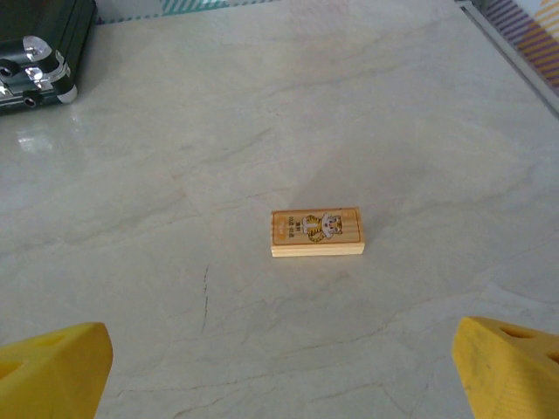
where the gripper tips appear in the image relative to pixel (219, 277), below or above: Below.
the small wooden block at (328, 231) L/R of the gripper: Right.
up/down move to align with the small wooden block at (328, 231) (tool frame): 1.5 in down.
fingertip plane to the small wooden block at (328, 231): 5.0 in.
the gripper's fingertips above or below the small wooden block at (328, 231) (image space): Below.
